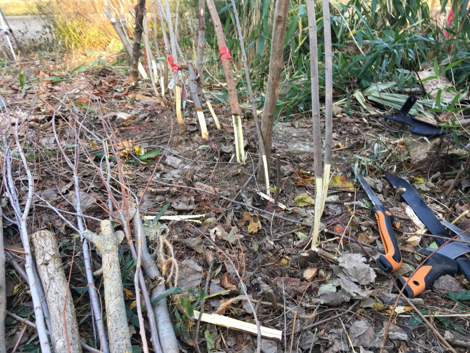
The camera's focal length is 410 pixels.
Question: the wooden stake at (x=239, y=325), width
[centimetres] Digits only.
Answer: 2.3

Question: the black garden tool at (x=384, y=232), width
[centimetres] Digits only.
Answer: 3.8

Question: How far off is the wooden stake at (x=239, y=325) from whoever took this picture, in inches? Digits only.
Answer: 38.1

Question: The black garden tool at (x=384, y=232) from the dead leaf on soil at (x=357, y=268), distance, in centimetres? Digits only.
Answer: 15.8

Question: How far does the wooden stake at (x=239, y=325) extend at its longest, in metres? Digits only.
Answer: 0.214

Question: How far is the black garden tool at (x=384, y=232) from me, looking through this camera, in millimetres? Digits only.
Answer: 1153

